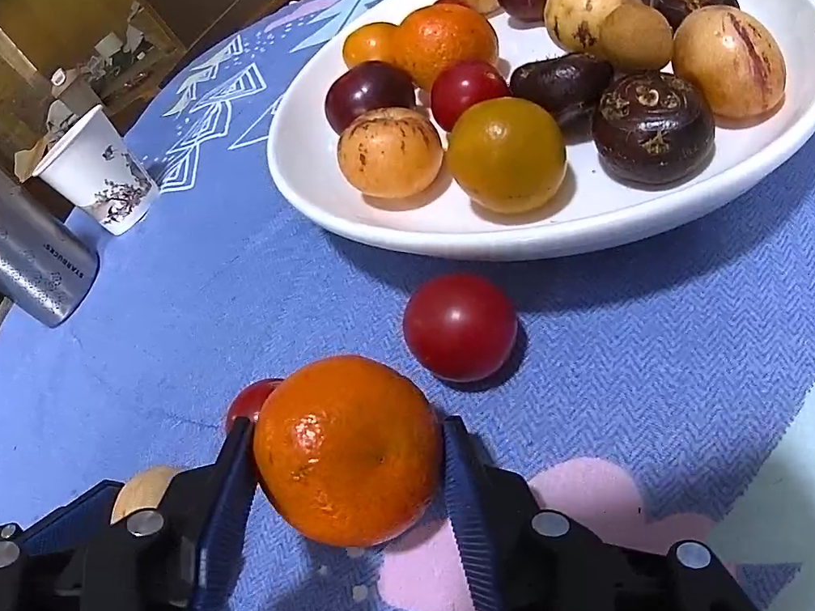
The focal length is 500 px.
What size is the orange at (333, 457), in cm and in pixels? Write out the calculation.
True size ≈ 4.3 cm
Edges: (263, 489), (434, 413)
Size in the image = √((434 - 263)² + (489 - 413)²) = 187 px
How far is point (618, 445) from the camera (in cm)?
10.9
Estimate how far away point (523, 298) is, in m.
0.15
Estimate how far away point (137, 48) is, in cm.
130.6
